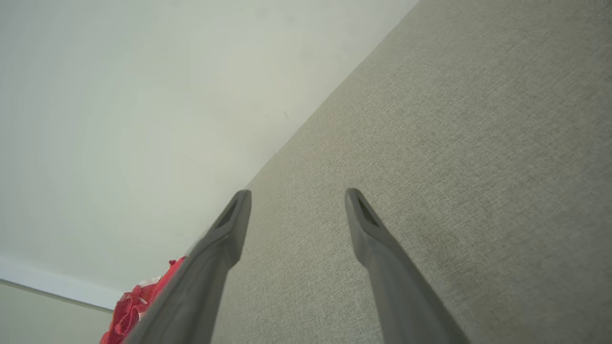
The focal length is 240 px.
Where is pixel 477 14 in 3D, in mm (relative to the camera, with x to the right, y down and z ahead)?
(166, -171, 217)

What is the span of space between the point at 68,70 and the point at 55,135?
20.4 cm

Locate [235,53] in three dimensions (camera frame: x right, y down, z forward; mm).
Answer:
(-156, -302, 510)

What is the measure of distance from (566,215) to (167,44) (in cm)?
66.0

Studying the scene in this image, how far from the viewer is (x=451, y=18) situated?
245mm

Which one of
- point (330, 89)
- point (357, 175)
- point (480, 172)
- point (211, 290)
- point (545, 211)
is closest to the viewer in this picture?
point (211, 290)

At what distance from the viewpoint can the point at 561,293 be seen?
0.099 m

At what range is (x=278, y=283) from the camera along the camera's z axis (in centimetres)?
24.4

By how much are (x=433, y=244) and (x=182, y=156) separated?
0.678 metres

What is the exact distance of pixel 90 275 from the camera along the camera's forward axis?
97.1 centimetres

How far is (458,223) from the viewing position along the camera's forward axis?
0.144m

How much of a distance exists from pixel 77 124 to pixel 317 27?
650 mm

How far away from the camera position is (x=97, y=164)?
2.152ft

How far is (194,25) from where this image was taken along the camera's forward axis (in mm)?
474

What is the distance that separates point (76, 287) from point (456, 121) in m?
1.465

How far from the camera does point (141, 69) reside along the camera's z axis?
0.517m

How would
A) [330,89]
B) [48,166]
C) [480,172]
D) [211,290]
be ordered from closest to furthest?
1. [211,290]
2. [480,172]
3. [330,89]
4. [48,166]

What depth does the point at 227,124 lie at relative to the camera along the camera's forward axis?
0.608 metres

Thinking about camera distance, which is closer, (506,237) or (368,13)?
(506,237)

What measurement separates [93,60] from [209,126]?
276 millimetres

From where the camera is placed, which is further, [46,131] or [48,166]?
[48,166]

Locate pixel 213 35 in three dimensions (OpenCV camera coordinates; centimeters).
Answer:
(-19.7, -32.9, 48.7)

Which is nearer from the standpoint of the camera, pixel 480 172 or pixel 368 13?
pixel 480 172
